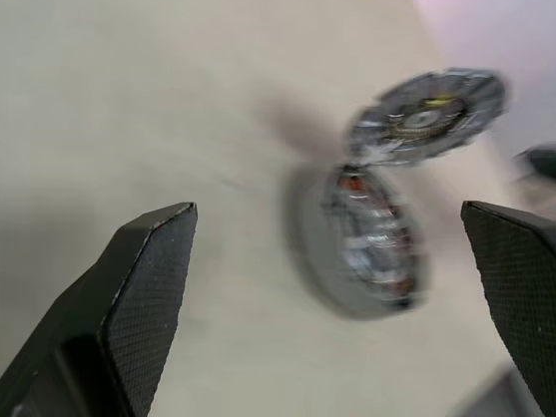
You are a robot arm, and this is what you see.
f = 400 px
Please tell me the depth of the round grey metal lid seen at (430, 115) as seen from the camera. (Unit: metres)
0.222 metres.
